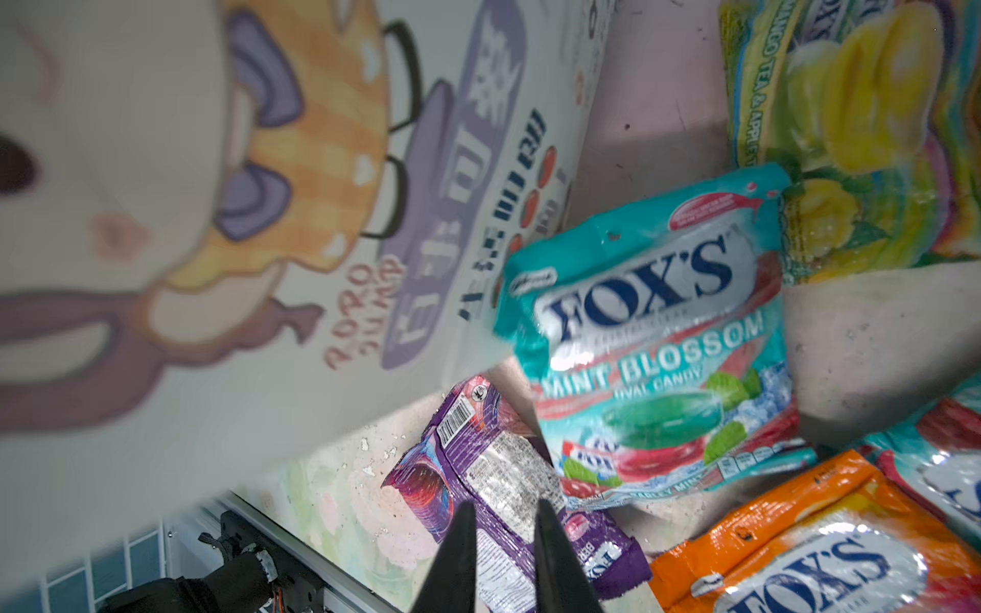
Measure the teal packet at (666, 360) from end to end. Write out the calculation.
Physical size ≈ 13.1 cm
Opposite edges: (630, 204), (697, 490)
Size in the image = √((697 − 630)² + (490 − 204)²) = 294 px
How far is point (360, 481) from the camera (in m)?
0.340
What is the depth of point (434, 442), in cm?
25.5
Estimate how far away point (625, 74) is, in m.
0.199
